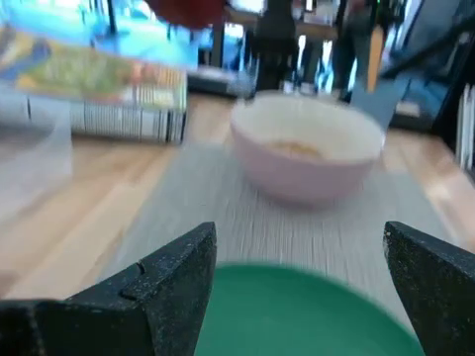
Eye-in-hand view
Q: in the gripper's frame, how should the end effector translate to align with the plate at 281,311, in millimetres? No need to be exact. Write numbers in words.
three millimetres left; one hundred twenty-seven millimetres down
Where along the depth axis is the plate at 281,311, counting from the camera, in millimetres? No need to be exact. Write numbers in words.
two hundred fifty-one millimetres
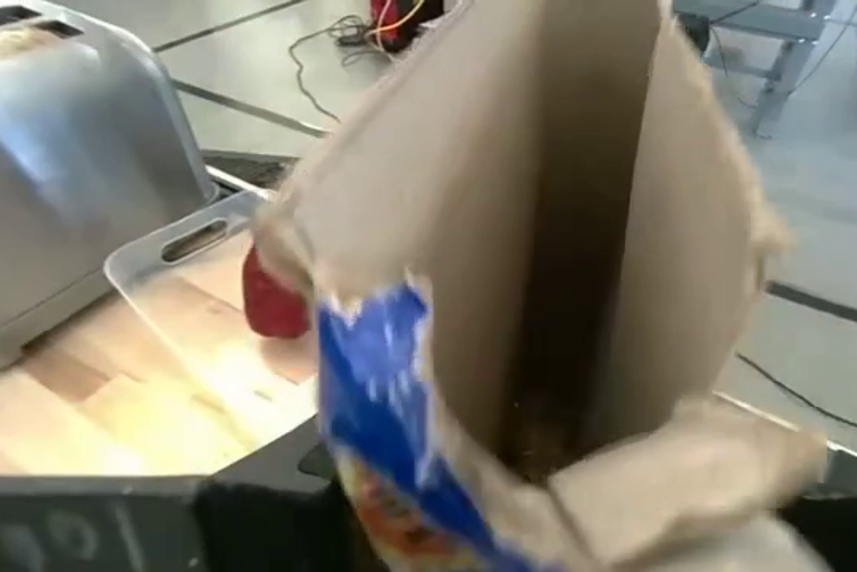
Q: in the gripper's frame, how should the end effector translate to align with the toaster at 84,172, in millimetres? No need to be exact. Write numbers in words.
three hundred eighteen millimetres left; two millimetres up
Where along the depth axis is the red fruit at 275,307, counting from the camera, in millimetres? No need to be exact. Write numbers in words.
three hundred ninety-six millimetres
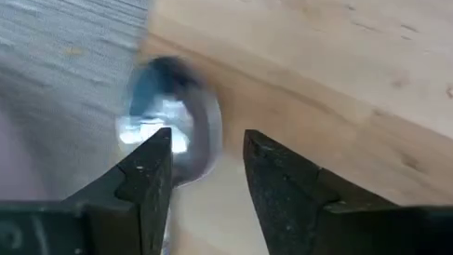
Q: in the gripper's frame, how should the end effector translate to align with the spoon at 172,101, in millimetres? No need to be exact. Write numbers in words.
fifteen millimetres left; eleven millimetres up
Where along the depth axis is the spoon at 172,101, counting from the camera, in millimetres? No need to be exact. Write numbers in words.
one hundred sixteen millimetres
